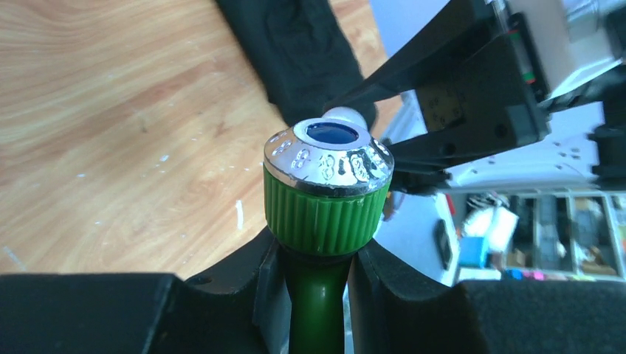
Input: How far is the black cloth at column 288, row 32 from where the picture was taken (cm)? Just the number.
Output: 43.5
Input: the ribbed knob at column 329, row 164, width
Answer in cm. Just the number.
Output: 3.5
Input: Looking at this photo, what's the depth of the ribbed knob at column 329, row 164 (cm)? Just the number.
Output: 8.4
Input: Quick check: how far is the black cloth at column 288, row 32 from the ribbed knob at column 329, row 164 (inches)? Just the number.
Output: 16.0
